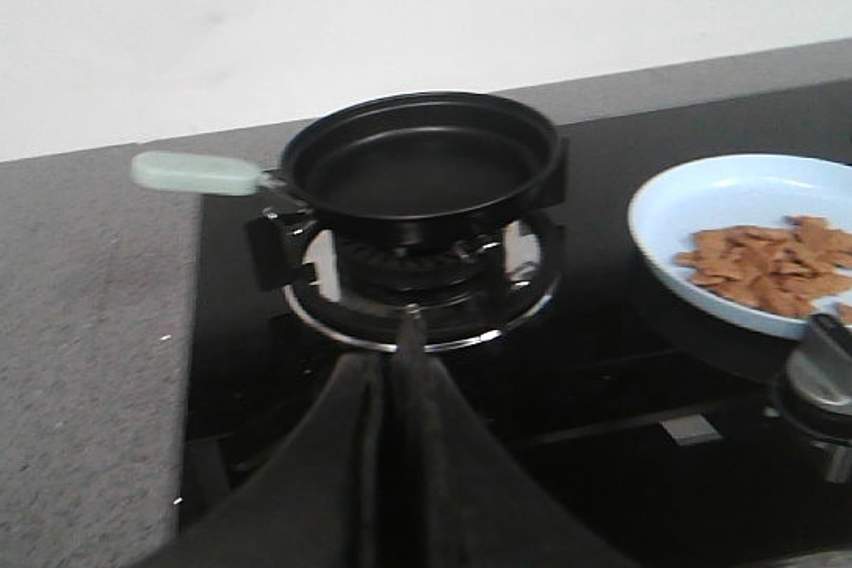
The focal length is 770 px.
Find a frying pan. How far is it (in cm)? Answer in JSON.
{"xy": [415, 169], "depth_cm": 49.1}
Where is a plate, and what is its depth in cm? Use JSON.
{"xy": [749, 188], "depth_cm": 52.9}
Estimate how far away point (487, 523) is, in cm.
7.1
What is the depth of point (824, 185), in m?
0.517
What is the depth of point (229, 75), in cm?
69.3
